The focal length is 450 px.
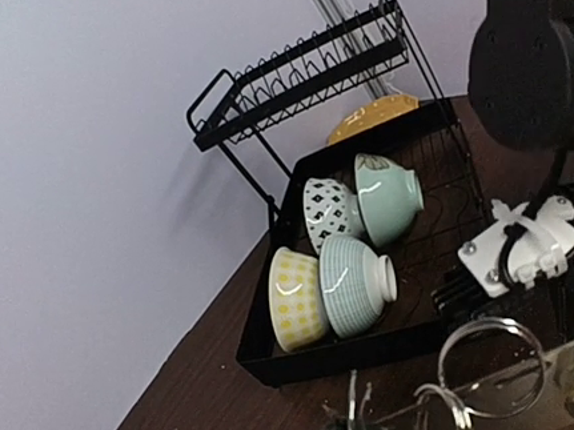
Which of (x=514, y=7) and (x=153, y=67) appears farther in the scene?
(x=153, y=67)

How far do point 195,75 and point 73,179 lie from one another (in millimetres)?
259

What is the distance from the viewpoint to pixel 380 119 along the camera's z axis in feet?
2.772

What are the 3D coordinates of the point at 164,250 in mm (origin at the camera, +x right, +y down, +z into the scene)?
(-194, 56, 690)

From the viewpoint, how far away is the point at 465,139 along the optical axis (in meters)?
0.616

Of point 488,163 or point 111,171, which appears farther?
point 111,171

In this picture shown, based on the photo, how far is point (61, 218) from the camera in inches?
23.34

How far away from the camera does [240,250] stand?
2.531ft

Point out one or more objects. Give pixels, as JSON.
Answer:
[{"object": "keyring", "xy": [493, 366]}]

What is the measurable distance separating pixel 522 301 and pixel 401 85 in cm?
79.9

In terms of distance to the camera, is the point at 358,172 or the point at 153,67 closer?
the point at 358,172

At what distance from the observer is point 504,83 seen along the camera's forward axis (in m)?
0.154

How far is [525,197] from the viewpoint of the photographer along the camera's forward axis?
48.6 centimetres

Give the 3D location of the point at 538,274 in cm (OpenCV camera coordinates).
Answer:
(11.7, 2.9, 18.4)

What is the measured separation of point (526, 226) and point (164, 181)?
0.580 m

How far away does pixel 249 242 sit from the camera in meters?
0.782

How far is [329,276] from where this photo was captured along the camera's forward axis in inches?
16.82

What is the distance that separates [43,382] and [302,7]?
2.649 feet
